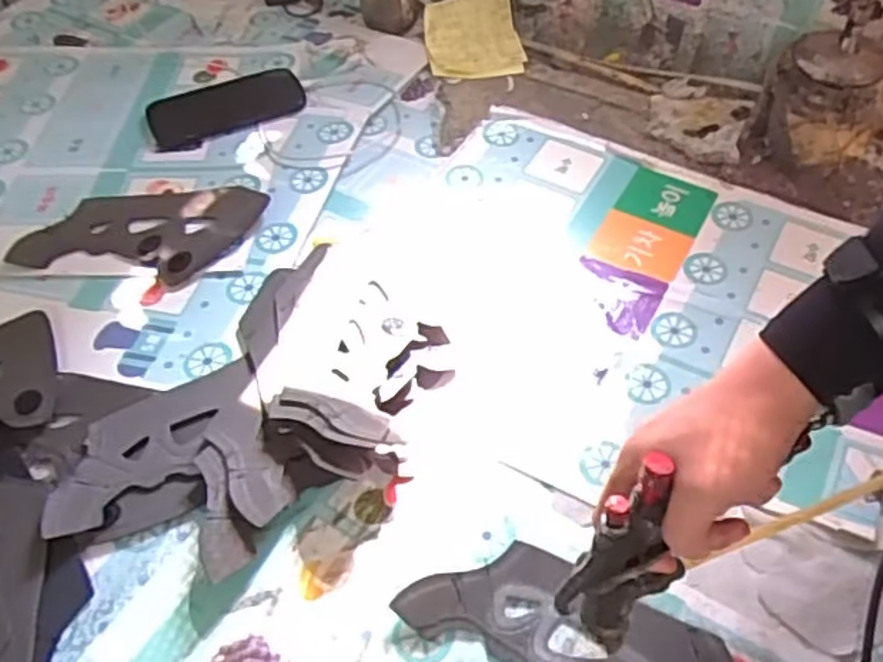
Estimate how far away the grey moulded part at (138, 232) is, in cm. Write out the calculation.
Opposite edges: (6, 252), (251, 233)
Physical size: about 23.7 cm
Size in pixels = sqrt((251 - 6)^2 + (252 - 233)^2) = 246 px
Focal length: about 810 px
Depth = focal length * physical size / size in pixels = 810 * 23.7 / 246 = 78.0 cm
